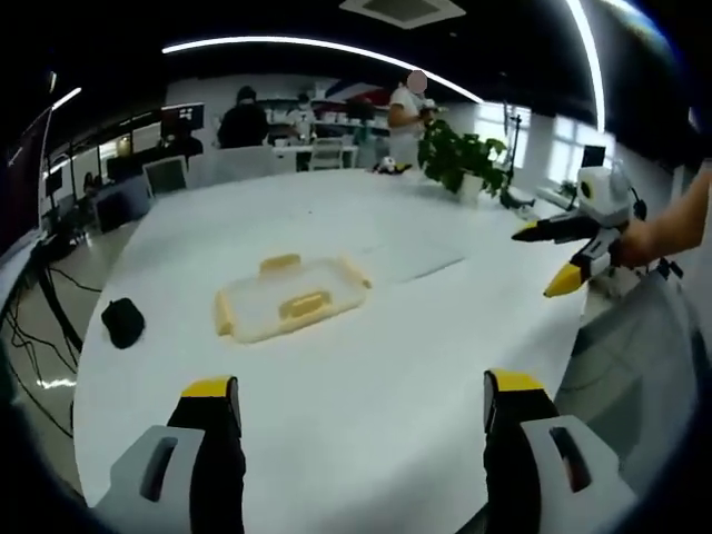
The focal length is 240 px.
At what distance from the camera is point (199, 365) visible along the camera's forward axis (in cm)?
18.6

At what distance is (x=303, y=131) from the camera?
3.622m

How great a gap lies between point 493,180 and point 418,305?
2.234 ft

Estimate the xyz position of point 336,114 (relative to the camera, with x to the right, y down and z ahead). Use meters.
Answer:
(-0.521, -3.178, 4.117)

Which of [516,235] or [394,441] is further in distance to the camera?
[516,235]

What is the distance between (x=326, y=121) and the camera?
4099 mm

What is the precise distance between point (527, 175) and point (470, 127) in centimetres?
183.9

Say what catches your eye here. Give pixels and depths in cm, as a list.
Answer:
- green potted plant (461, 161): 70.5 cm
- big round white table (367, 368): 21.5 cm

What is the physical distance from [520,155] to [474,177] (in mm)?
4738

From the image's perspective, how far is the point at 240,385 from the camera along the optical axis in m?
0.179

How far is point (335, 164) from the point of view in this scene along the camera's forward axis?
294.6 cm

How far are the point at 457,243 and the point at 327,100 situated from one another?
15.971ft

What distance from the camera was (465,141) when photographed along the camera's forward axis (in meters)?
0.703

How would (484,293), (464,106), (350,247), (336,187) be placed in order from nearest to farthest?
1. (484,293)
2. (350,247)
3. (336,187)
4. (464,106)

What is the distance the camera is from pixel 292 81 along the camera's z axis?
332.2 centimetres

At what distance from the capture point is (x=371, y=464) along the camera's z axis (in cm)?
13.3

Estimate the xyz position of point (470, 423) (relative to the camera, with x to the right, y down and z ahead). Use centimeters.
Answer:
(9.7, 13.9, 16.2)

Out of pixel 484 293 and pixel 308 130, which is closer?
pixel 484 293
